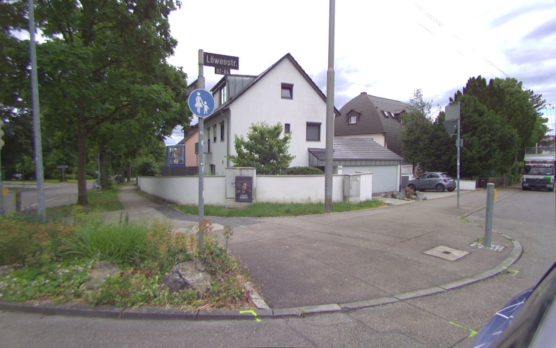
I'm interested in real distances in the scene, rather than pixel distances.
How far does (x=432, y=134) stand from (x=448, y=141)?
2.02 meters

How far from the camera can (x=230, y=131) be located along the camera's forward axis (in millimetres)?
18226

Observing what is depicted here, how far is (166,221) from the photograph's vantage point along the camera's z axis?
832 cm

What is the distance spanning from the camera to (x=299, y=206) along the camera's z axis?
9670 mm

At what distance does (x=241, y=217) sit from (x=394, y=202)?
6702 mm

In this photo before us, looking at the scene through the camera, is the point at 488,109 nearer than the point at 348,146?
No

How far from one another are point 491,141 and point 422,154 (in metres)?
5.53

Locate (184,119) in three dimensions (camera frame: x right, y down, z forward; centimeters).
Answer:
(-487, -267, 1557)

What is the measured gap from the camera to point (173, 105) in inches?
573

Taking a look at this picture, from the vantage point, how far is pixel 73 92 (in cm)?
928

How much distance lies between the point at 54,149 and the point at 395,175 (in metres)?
59.4

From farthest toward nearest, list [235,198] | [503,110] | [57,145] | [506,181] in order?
1. [57,145]
2. [506,181]
3. [503,110]
4. [235,198]

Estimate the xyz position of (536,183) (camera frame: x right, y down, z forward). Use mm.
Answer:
(24790, 1138, 27156)

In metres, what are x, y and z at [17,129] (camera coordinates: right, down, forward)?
(-27.00, -4.12, 30.20)

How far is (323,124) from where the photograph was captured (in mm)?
20454

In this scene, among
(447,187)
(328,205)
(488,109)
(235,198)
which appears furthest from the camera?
(488,109)

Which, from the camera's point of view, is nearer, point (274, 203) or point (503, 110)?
point (274, 203)

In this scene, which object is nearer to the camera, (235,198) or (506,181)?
(235,198)

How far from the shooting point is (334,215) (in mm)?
8663

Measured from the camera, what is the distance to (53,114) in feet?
43.5

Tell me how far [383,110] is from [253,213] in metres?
29.5

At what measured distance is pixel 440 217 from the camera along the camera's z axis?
864 cm

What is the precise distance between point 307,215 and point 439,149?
24.5 m
